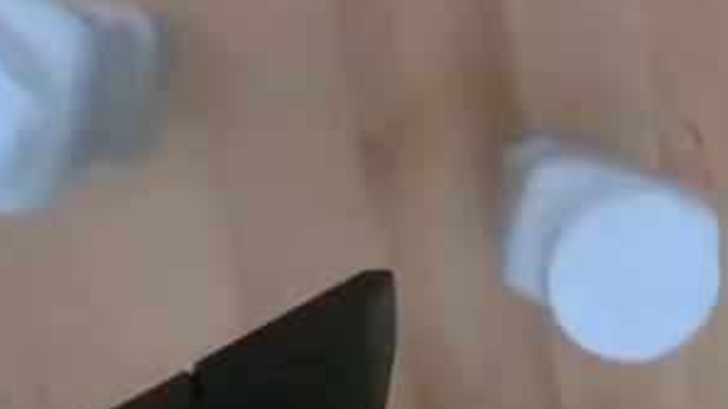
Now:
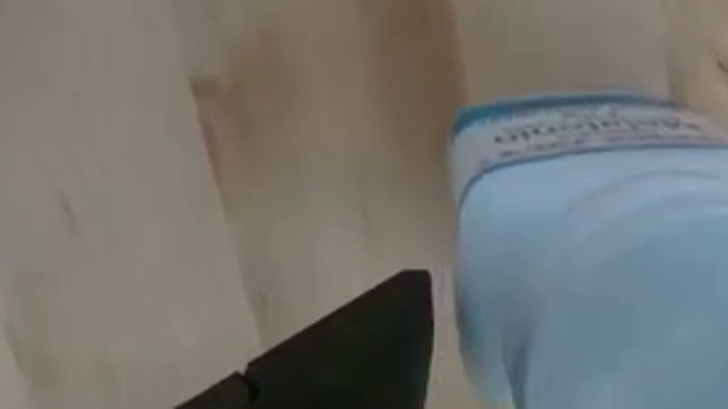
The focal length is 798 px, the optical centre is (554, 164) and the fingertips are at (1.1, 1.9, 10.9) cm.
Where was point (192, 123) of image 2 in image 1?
[355, 165]
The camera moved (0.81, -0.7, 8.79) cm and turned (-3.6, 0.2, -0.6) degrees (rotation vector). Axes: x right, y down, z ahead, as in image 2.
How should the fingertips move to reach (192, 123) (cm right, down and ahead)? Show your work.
Match in image 1: (355, 165)
Lens distortion: small
Corrected for the turn = (355, 165) rotated by (3.6, -0.2, 0.6) degrees = (352, 113)
Parallax in x = 352 − 192 = 160 px
Pixels from centre = 352 − 554 = -202 px
Depth = (focal length × move right − pixels from centre × move ahead) / parallax = (798 × 0.81 − (-202) × 8.79) / 160 = (646.38 − (-1775.58)) / 160 = 2421.96 / 160 = 15.1 cm
Right of the camera = (x − centre x) × depth / focal length = (192 − 554) × 15.1 / 798 = -6.8 cm
Down from the camera = (y − centre y) × depth / focal length = (123 − 164) × 15.1 / 798 = -0.8 cm
From the fingertips = (right, down, depth) − fingertips = (-6.8, -0.8, 15.1) − (1.1, 1.9, 10.9) = (-7.9, -2.7, 4.2) cm
Would the fingertips close on that exact spot? no
